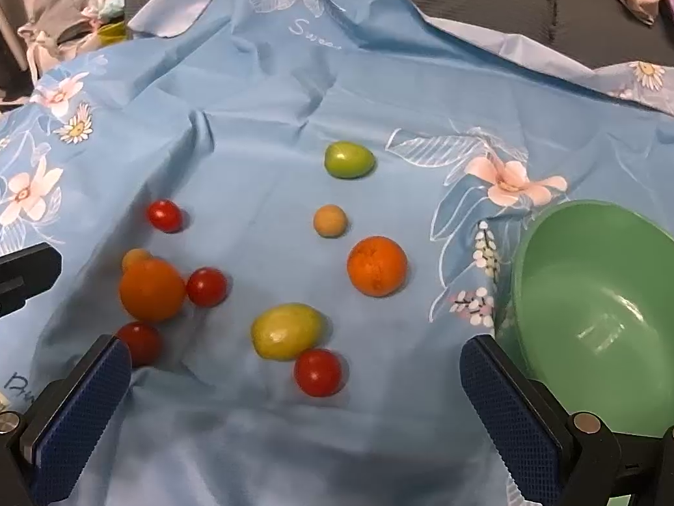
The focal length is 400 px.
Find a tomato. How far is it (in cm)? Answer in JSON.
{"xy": [318, 370], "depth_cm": 21.9}
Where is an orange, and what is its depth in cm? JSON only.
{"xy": [376, 264], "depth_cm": 26.4}
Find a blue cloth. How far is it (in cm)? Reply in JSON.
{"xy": [228, 497], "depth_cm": 17.2}
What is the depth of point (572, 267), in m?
0.27
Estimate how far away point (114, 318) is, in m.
0.26
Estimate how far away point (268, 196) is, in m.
0.35
